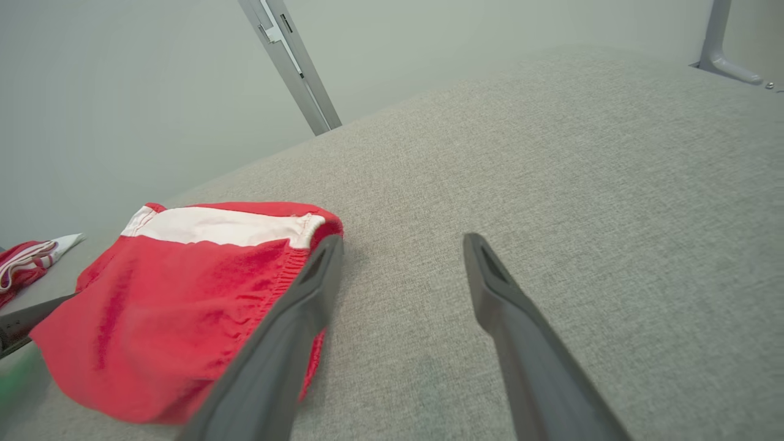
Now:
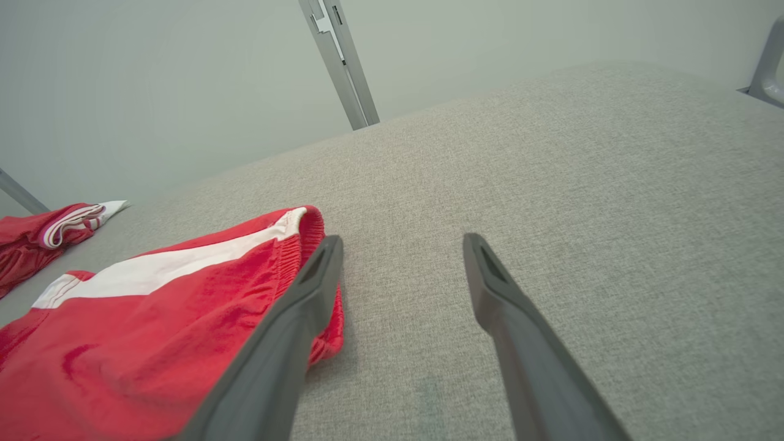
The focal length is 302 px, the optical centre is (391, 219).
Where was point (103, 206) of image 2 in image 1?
[55, 241]
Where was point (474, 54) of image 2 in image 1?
[430, 52]
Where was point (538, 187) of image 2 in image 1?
[485, 178]
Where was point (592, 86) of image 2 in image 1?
[538, 72]
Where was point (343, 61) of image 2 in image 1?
[300, 74]
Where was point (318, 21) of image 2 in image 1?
[268, 30]
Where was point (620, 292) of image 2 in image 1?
[567, 278]
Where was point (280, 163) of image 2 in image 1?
[235, 178]
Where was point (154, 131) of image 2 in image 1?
[109, 158]
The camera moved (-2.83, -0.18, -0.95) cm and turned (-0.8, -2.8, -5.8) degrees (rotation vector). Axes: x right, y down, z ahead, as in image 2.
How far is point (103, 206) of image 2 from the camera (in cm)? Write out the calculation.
Match in image 1: (55, 241)
Lens distortion: too large to triangulate
Estimated depth ≈ 48.1 cm
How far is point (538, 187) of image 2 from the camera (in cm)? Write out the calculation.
Match in image 1: (485, 178)
Lens distortion: small
Corrected for the turn = (485, 178) rotated by (0.8, 2.8, 5.8) degrees = (506, 184)
Disparity in x = 506 - 538 = -32 px
Pixels from centre = 506 - 391 = 115 px
Depth = (focal length * move right - pixels from centre * move ahead) / disparity = (302 * (-2.83) - 115 * (-0.95)) / (-32) = (-854.66 - (-109.25)) / (-32) = -745.41 / (-32) = 23.3 cm
